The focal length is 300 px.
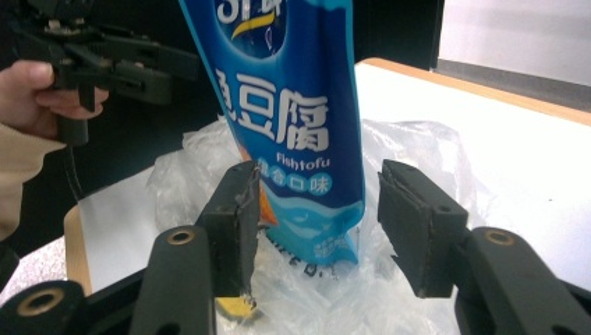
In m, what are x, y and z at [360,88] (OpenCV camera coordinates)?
(0.105, -0.127, 0.482)

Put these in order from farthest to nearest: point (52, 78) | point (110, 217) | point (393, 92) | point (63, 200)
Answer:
point (63, 200) → point (393, 92) → point (110, 217) → point (52, 78)

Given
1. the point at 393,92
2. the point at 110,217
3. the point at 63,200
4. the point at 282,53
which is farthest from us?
the point at 63,200

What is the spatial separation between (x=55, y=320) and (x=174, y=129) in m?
1.228

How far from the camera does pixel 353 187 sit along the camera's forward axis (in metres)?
0.193

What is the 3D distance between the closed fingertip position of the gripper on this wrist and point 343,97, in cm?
6.4

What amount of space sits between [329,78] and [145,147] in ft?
3.786

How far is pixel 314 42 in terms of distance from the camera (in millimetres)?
143

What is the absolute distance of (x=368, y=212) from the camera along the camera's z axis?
28.6 centimetres

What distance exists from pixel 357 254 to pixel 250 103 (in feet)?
0.478

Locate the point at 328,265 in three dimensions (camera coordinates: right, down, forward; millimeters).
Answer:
(29, 82, 254)

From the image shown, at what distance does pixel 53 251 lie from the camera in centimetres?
122.1

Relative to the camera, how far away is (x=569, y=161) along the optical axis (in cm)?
29.9

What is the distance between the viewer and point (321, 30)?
0.139m

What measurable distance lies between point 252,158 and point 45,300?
0.171 meters

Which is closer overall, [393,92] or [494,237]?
[494,237]

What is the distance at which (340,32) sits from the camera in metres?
0.137

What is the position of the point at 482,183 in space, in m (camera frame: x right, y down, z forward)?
(0.187, 0.015, 0.297)

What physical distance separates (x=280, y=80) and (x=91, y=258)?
11.31 inches

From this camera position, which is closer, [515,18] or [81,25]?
[81,25]

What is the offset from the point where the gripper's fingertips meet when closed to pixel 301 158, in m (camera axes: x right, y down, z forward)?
(-0.004, -0.014, 0.072)

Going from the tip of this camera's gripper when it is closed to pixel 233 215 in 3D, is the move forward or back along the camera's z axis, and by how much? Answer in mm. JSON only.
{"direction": "back", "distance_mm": 39}

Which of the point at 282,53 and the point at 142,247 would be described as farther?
the point at 142,247

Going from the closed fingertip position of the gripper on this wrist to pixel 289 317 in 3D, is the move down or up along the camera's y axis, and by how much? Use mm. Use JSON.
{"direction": "down", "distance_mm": 106}

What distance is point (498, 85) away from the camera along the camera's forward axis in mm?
1537

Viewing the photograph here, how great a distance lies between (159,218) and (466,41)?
180.3cm

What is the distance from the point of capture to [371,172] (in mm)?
308
